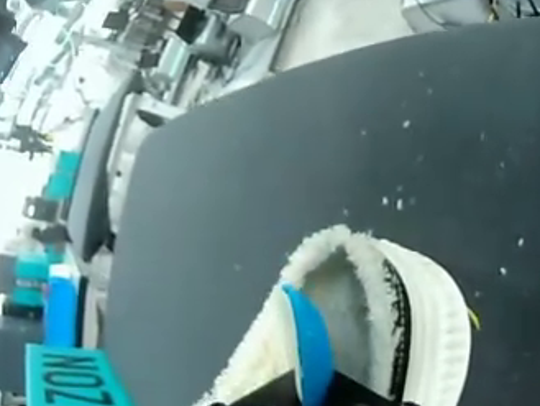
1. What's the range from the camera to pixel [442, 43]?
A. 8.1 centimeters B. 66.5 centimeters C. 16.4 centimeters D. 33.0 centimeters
C
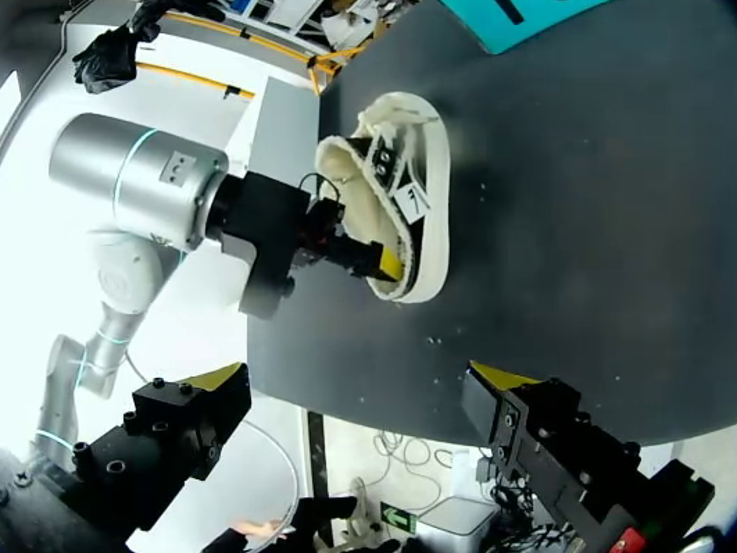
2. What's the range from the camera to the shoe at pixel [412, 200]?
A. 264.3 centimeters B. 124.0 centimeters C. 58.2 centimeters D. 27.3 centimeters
D
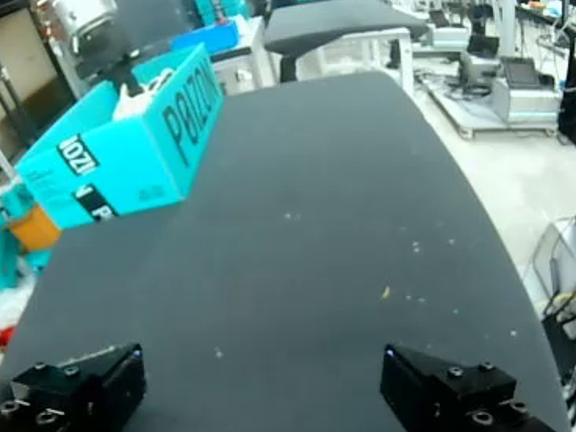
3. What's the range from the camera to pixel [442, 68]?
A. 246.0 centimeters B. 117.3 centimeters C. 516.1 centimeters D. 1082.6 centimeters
A
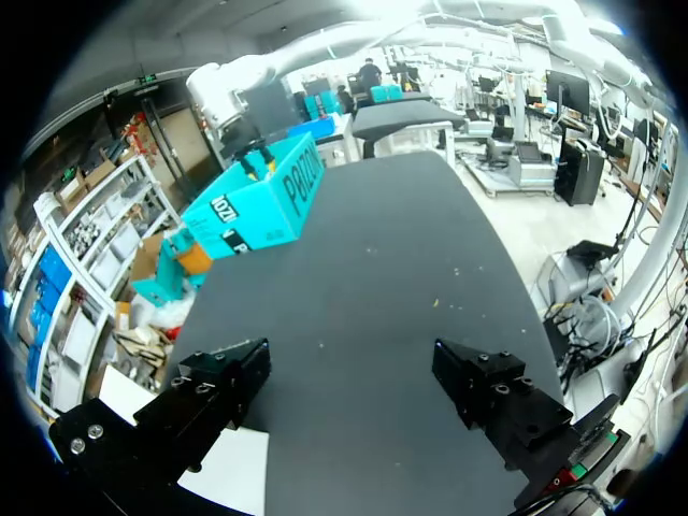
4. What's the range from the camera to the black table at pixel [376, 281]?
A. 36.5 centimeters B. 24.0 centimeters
A
